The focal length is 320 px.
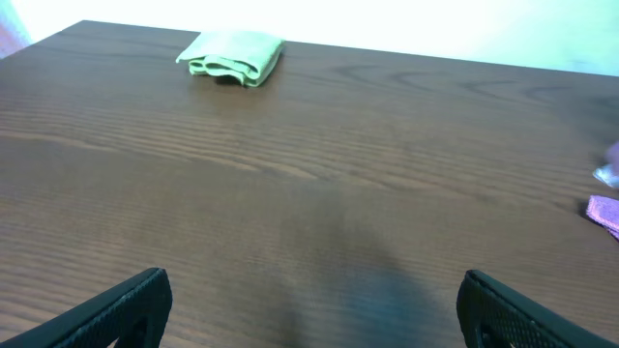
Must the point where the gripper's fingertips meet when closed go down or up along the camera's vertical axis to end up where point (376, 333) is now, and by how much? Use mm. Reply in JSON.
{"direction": "down", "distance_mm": 77}

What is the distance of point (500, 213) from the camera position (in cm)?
30.3

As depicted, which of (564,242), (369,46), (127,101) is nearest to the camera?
(564,242)

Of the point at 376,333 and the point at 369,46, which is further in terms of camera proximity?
the point at 369,46

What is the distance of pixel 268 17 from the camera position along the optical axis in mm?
574

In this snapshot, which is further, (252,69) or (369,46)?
(369,46)

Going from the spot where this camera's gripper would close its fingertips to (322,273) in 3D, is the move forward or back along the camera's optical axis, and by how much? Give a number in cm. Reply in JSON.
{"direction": "forward", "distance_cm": 15.4}

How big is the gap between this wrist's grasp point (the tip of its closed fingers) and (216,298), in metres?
0.16

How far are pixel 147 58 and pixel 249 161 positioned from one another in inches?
12.29

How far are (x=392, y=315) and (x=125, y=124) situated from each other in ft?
1.18

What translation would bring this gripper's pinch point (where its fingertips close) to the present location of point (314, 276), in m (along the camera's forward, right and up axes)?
(0.151, 0.003, -0.046)

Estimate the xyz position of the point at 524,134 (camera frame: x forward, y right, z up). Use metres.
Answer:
(0.399, 0.272, 0.051)

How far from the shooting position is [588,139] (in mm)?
399

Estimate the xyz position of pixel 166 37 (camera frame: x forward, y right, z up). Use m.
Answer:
(0.569, -0.266, 0.252)

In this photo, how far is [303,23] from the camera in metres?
0.57

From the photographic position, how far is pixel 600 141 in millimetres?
397

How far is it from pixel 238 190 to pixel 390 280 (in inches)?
6.36

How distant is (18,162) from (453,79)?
1.890ft

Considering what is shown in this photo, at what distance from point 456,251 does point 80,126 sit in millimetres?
430

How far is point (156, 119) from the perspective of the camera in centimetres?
38.6

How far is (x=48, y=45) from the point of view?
523mm

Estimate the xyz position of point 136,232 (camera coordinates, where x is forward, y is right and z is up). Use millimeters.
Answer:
(268, -151, -50)

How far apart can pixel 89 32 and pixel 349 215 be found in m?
0.60

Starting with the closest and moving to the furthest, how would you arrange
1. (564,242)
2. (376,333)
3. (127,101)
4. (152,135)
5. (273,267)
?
(376,333) < (273,267) < (564,242) < (152,135) < (127,101)

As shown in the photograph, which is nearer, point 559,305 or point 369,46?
point 559,305

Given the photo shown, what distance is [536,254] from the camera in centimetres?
27.0

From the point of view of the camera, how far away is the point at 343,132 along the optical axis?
38.4cm
